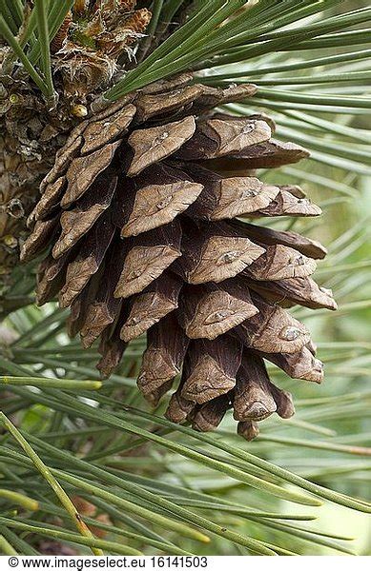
In the real world, how wide is the pine cone at pixel x=182, y=252?
A. 10.2 centimeters
B. 6.2 centimeters
C. 27.1 centimeters
D. 16.6 centimeters
Answer: B
Please report the distance between the lens and the pine cone at pixel x=182, y=252.
A. 16.8 centimeters
B. 24.7 centimeters
Answer: B
